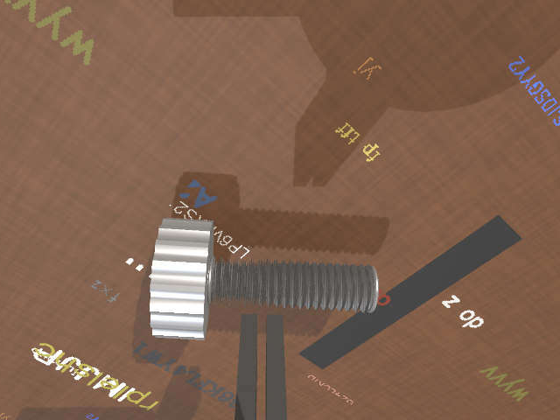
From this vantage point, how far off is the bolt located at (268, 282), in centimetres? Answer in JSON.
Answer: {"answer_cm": 15.2}
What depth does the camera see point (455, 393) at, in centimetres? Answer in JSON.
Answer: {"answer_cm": 22.2}
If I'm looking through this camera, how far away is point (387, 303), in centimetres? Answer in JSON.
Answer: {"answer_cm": 19.0}
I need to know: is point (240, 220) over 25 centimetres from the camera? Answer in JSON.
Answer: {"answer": false}
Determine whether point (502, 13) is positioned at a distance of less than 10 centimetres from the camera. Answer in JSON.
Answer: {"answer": false}
